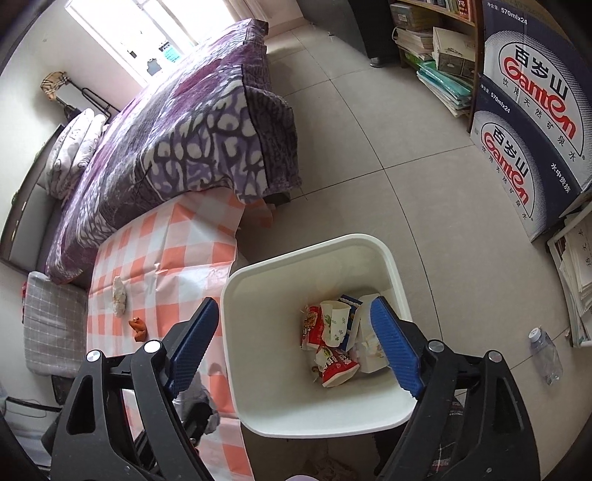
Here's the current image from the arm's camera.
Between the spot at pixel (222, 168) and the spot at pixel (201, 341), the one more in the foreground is the spot at pixel (201, 341).
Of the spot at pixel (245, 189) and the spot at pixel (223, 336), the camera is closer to the spot at pixel (223, 336).
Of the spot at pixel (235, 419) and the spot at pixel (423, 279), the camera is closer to the spot at pixel (235, 419).
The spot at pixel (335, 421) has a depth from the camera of 20.5 centimeters.
